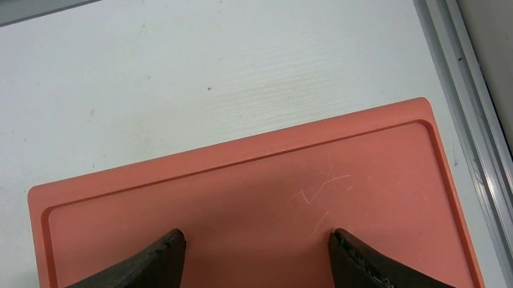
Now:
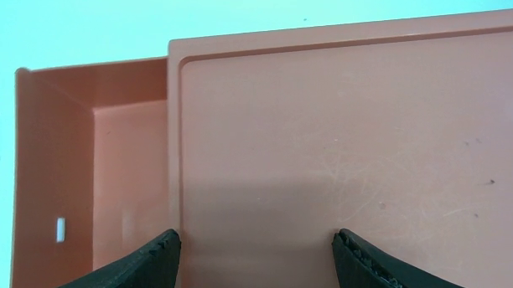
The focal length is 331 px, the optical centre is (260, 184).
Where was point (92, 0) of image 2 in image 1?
out of view
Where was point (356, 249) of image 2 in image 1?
on the gripper
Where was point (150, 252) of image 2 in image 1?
on the gripper
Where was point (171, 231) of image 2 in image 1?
on the gripper
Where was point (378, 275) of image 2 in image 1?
on the gripper
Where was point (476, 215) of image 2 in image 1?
out of view
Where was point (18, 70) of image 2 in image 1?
out of view
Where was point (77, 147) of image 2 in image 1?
out of view
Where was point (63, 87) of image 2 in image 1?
out of view
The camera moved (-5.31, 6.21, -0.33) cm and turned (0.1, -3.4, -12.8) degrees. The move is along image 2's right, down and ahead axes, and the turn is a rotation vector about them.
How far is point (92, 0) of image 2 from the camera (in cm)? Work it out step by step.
Same point in image 1: out of view, so can't triangulate
Estimated depth ≈ 34.1 cm
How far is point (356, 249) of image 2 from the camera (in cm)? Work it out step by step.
Same point in image 1: it moves with the camera, so can't triangulate
Estimated depth ≈ 11.9 cm
